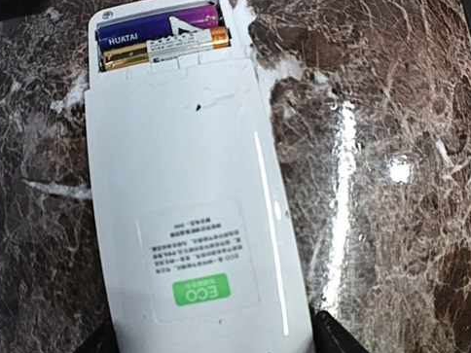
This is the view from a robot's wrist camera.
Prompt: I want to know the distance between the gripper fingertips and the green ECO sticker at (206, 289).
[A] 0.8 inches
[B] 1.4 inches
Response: A

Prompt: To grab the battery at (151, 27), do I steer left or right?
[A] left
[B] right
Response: A

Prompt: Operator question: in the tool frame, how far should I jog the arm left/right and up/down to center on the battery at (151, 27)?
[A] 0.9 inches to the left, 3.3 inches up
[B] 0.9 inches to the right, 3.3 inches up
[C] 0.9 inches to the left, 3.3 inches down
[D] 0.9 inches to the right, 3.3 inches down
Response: A

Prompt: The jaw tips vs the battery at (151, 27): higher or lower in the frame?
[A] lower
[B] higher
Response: A

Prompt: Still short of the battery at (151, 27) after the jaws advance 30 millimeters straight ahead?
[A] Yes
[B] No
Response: A

